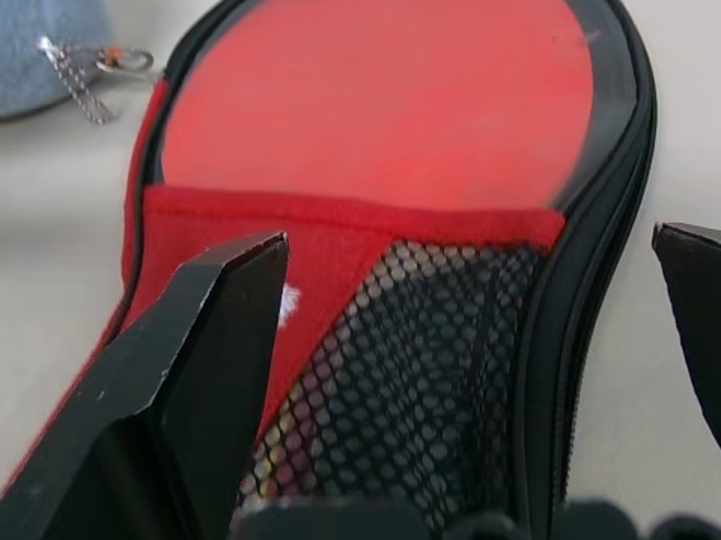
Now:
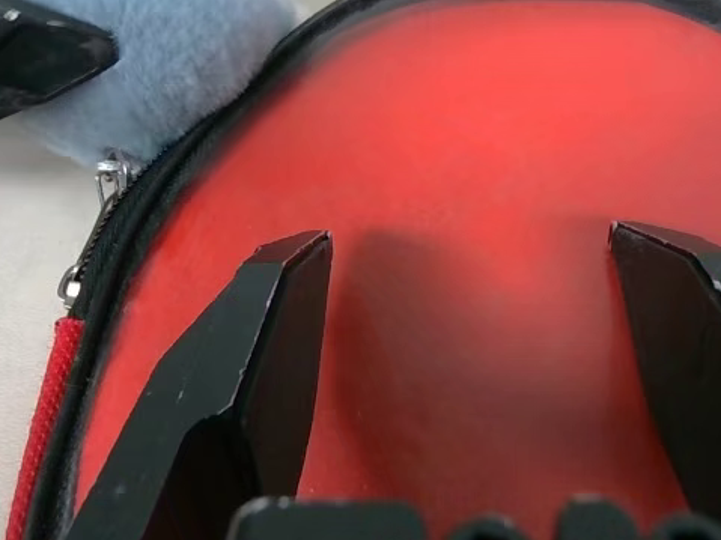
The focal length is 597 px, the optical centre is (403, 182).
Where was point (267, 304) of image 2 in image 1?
on the gripper
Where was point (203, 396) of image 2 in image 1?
on the gripper
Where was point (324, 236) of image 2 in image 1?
on the gripper
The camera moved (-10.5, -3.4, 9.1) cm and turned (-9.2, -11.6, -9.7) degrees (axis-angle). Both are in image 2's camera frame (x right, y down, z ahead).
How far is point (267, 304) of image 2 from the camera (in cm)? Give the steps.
Match in image 1: it moves with the camera, so can't triangulate
Estimated depth ~ 7.2 cm
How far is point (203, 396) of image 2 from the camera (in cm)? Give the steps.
Match in image 1: it moves with the camera, so can't triangulate
Estimated depth ~ 6.1 cm
